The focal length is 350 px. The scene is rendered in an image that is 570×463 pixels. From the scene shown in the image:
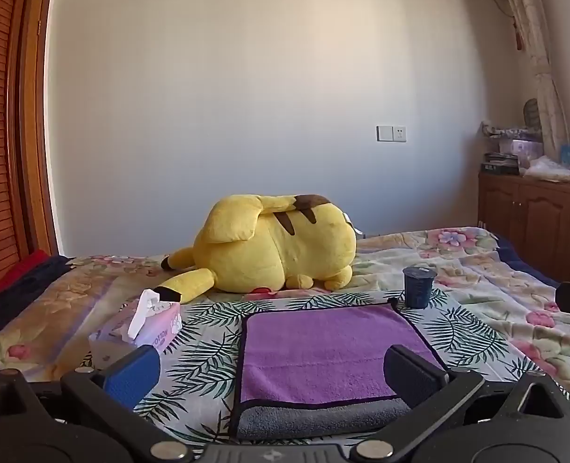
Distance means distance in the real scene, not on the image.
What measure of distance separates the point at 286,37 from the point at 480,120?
47.06 inches

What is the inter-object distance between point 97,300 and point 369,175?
1.480 metres

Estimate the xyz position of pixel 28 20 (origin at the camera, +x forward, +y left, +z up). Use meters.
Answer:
(0.669, 0.733, 0.653)

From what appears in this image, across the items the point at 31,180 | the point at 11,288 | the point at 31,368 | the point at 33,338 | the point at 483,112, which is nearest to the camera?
the point at 31,368

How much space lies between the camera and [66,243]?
1.735m

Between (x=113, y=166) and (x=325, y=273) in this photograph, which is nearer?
(x=325, y=273)

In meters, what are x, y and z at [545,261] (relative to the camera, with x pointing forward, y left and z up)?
(1.281, -1.213, -0.101)

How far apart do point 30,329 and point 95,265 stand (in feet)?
1.271

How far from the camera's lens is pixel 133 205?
1.733m

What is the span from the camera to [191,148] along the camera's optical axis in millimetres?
1704

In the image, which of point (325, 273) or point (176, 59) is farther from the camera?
point (176, 59)

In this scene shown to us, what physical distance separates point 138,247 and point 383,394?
1.689m

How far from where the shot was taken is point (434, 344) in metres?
0.481

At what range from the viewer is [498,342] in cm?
46.2

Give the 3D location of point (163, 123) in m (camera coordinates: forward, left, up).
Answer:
(1.663, 0.619, 0.570)

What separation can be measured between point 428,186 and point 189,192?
50.91 inches

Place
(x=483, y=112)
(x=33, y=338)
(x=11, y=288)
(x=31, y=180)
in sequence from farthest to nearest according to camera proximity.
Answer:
(x=483, y=112), (x=31, y=180), (x=11, y=288), (x=33, y=338)

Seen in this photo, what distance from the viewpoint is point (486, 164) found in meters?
1.745

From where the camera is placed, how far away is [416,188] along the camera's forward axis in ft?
5.987

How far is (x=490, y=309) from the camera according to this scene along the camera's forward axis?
627mm

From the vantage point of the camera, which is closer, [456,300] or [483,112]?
[456,300]

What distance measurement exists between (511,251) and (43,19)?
2.519 metres

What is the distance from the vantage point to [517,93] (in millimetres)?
1734
